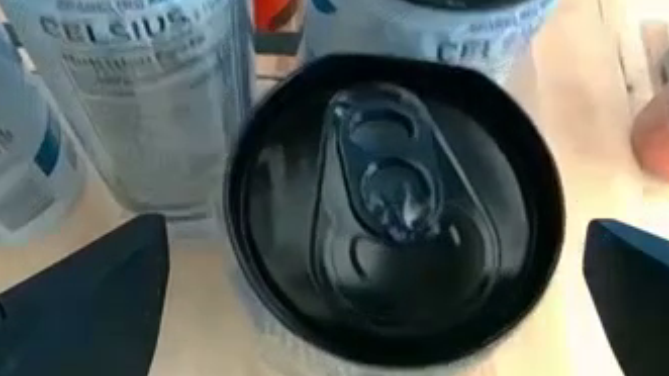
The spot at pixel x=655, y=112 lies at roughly 42.9 cm from the camera.
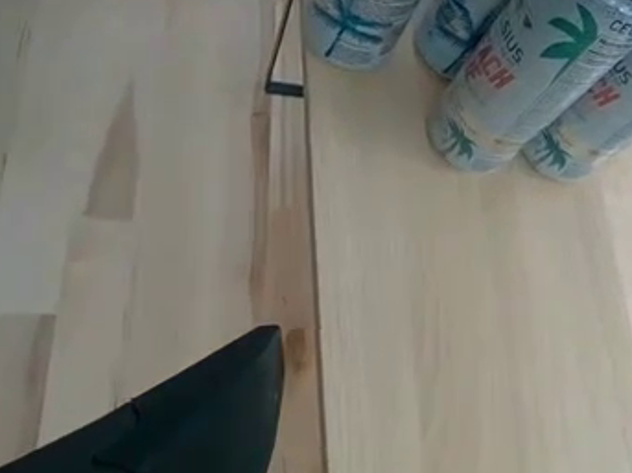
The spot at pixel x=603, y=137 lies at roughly 31.2 cm from the camera.
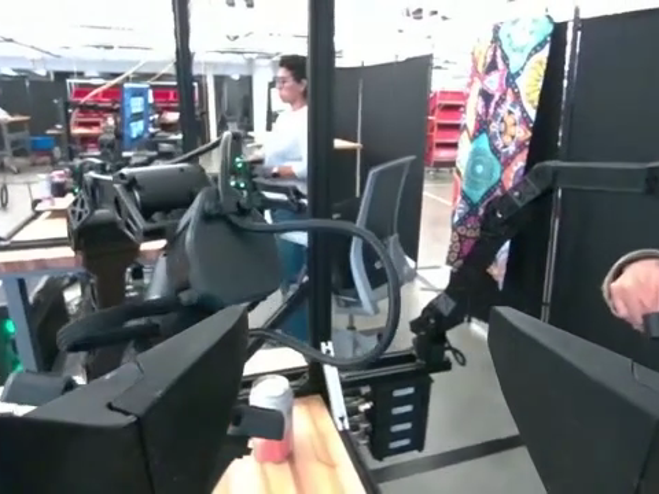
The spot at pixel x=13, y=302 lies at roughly 166.1 cm from the camera.
